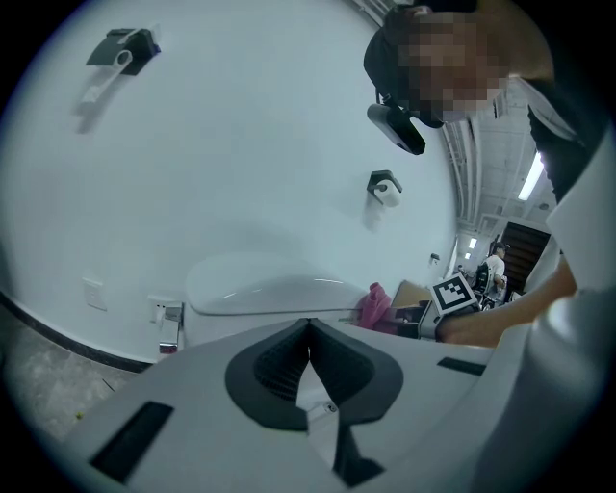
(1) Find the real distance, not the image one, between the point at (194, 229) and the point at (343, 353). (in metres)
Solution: The distance is about 0.423 m.
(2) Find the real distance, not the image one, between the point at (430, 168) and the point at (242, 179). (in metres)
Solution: The distance is about 1.654 m.
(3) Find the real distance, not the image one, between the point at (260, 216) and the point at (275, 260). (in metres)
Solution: The distance is about 0.148 m.
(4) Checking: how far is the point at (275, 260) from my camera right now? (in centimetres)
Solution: I'd say 46.4 cm.
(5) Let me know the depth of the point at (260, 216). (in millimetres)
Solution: 416 mm.
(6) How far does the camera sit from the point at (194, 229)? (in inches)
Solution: Approximately 13.0 in.
